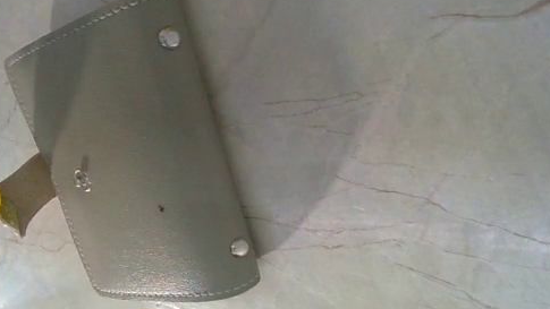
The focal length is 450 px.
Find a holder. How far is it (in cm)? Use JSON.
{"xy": [134, 187], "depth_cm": 15.3}
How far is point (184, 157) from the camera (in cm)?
14.3
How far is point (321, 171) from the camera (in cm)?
14.1
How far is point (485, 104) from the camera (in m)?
0.113
